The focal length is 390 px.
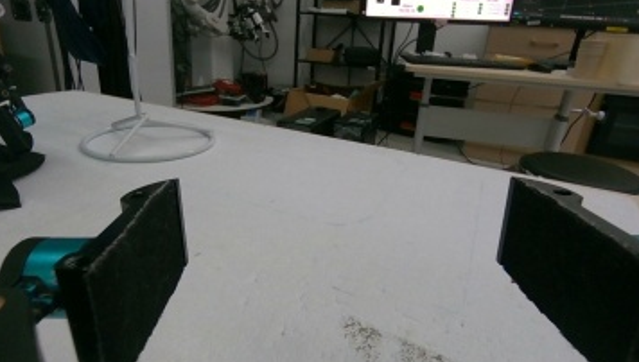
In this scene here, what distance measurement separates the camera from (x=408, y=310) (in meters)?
0.199

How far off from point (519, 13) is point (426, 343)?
1.761 m

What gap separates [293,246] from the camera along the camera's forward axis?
24.7cm

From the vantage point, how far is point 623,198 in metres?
0.364

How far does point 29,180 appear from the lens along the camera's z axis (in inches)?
12.13

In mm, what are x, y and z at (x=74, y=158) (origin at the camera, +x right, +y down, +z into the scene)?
(-234, -21, 360)

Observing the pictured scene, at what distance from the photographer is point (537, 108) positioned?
2.387 metres

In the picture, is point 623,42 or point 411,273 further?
point 623,42

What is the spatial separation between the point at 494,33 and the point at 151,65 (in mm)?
1913

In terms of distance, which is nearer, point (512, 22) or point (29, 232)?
point (29, 232)

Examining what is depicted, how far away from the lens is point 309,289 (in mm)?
209

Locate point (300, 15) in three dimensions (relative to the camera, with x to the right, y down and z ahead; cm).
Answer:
(-15.0, -128.6, 302.4)

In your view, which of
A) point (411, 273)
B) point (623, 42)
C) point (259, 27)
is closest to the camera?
point (411, 273)

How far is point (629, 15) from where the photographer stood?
4.768 feet

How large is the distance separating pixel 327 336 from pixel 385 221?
0.124 metres

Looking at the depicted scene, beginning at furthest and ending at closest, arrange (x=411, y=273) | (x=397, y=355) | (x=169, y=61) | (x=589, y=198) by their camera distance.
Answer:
(x=169, y=61) > (x=589, y=198) > (x=411, y=273) > (x=397, y=355)

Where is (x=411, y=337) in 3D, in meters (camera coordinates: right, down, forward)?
(0.043, 0.073, 0.182)

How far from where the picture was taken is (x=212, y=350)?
165 millimetres

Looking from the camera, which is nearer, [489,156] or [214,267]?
[214,267]

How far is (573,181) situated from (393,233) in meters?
0.961

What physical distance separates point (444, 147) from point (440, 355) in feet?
8.772

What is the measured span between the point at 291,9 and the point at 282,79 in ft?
1.811

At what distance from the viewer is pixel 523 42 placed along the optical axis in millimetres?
2157
